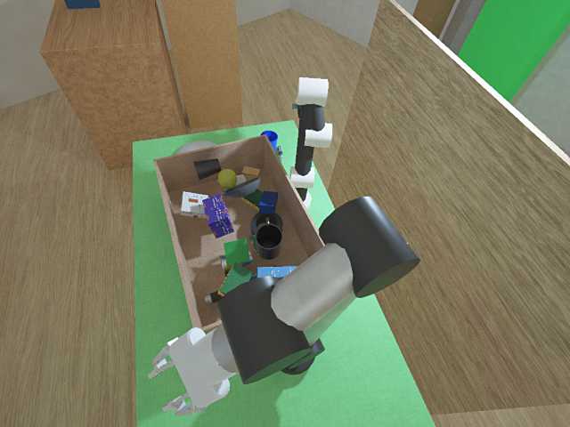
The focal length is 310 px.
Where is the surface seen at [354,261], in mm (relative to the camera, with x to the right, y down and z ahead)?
(88, 62, 393)

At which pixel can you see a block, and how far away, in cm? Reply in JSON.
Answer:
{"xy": [268, 202], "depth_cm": 105.4}

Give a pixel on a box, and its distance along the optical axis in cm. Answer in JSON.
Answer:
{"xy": [217, 216], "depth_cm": 92.3}

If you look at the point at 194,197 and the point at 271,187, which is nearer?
the point at 194,197

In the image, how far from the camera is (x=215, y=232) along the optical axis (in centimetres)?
94.5

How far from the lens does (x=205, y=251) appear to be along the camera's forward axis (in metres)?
1.026

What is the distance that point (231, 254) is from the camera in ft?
3.078

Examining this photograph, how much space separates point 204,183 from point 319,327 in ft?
2.581

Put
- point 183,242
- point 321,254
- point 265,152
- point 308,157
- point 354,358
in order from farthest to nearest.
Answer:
1. point 265,152
2. point 183,242
3. point 308,157
4. point 354,358
5. point 321,254

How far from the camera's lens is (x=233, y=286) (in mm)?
859

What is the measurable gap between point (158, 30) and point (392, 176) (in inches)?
59.75

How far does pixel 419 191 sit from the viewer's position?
1.128 metres

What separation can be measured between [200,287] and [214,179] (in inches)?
17.29

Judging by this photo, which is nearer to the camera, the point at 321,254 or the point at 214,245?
the point at 321,254

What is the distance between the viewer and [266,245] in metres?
0.960

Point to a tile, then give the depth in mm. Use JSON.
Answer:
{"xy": [236, 252], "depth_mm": 938}

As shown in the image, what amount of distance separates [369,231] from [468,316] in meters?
0.848

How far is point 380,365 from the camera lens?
2.824 feet

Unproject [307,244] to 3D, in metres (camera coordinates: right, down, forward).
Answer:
(0.074, 0.101, 1.007)

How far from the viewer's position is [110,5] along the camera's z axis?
6.102 ft
